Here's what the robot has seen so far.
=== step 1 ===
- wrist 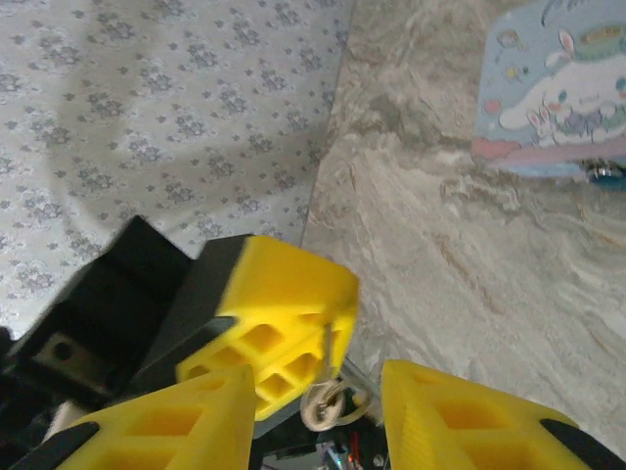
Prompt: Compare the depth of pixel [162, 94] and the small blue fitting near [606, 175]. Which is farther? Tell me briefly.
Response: It would be pixel [162, 94].

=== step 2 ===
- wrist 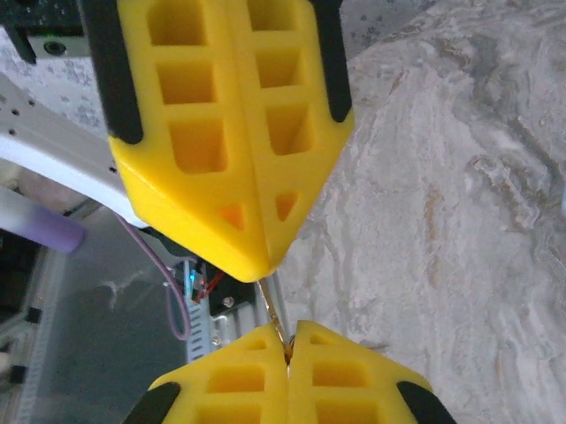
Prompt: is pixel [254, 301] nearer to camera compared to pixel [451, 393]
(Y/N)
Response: N.

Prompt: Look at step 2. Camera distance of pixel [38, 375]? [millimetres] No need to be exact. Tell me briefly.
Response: About 606 mm from the camera.

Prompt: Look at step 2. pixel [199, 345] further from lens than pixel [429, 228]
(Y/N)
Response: Y.

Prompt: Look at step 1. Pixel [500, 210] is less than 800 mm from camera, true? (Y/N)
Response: Y.

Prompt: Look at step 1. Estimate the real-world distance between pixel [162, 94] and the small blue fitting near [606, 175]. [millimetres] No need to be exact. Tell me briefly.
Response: About 606 mm.

